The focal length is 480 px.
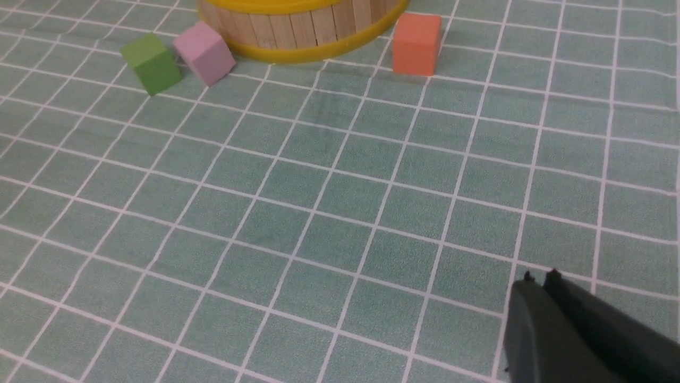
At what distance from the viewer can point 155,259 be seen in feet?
1.176

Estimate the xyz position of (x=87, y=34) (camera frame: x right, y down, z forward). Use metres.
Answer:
(-0.293, -0.185, 0.540)

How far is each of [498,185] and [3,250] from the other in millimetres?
388

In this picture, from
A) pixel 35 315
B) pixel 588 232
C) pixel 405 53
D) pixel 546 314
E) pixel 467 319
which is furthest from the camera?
pixel 405 53

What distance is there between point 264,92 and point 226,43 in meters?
0.071

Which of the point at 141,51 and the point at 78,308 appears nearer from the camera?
the point at 78,308

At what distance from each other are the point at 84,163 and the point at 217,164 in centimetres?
12.4

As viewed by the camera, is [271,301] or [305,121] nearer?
[271,301]

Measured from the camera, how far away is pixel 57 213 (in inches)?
15.62

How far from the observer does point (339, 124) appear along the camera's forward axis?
1.345 ft

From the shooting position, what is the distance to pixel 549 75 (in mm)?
409

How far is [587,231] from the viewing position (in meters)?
0.324

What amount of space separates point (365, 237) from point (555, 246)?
5.03 inches

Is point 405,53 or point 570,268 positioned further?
point 405,53

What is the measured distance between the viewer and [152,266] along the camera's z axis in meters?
0.356

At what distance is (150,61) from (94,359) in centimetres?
25.4

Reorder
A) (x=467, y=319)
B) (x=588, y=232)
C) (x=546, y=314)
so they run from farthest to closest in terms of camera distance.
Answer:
(x=588, y=232) > (x=467, y=319) > (x=546, y=314)

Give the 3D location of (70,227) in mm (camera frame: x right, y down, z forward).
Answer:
(-223, 22, 387)

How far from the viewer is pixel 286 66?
459mm

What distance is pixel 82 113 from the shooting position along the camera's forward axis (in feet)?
1.522

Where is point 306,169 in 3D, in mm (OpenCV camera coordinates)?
(-36, -25, 387)

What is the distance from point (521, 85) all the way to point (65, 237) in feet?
1.280

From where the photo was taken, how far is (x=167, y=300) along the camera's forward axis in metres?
0.338
